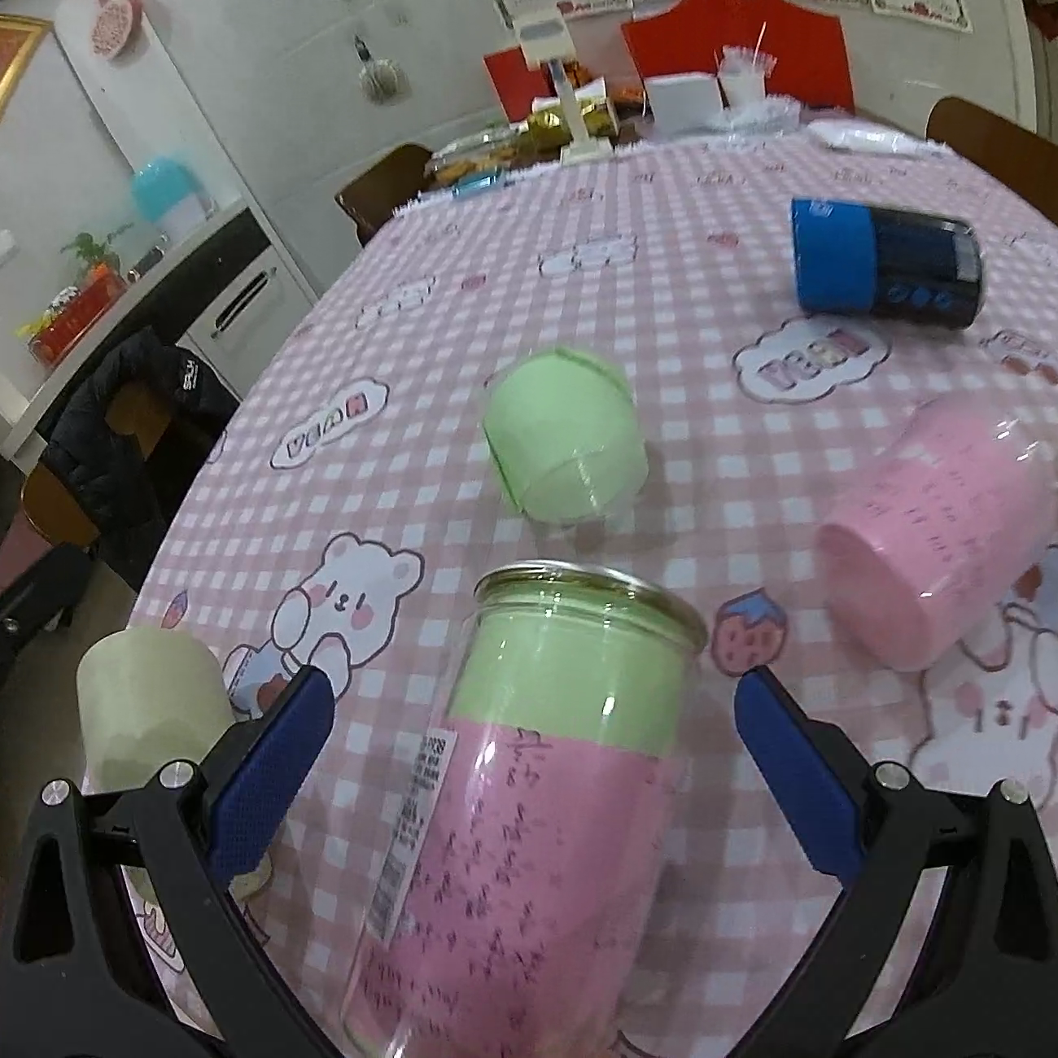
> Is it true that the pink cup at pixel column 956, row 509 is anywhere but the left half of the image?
Yes.
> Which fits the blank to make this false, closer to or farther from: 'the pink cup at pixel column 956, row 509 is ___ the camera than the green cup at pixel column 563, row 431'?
Farther from.
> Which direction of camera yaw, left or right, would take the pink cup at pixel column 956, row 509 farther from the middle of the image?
Left.
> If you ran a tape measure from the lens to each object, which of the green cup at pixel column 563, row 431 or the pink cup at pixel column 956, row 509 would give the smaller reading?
The pink cup.
